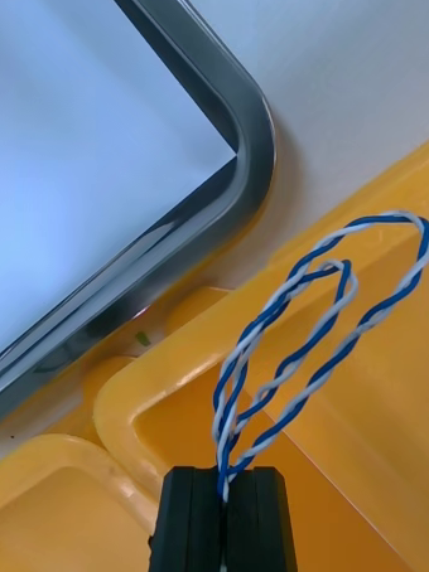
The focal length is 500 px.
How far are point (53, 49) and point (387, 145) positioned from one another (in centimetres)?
13.5

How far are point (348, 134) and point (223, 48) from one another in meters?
0.06

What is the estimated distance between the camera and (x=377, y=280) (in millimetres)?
204

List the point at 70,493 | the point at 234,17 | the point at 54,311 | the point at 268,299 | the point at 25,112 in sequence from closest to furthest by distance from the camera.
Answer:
the point at 268,299
the point at 234,17
the point at 25,112
the point at 54,311
the point at 70,493

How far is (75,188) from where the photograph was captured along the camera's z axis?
0.21 m

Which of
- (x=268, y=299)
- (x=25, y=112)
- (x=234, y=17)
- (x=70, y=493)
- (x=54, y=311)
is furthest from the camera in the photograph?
(x=70, y=493)

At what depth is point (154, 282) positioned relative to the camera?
19.7cm

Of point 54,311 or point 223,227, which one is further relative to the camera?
point 54,311

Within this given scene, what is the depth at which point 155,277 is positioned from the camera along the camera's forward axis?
196mm

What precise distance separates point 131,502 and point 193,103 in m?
0.15

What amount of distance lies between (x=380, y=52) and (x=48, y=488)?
284mm

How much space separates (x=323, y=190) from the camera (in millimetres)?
195

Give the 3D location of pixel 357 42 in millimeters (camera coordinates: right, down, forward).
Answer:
(51, -87, 169)

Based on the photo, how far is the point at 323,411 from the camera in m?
0.24

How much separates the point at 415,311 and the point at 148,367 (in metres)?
0.11

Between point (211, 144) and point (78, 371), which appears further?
point (78, 371)

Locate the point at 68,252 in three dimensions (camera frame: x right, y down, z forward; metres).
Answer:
(-0.066, -0.016, 0.228)

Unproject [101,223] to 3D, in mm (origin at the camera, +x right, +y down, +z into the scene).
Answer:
(-49, -28, 218)

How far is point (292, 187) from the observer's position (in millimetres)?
197

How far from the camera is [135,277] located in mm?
201

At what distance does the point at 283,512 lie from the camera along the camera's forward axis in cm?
9.5

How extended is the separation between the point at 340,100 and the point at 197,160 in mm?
59
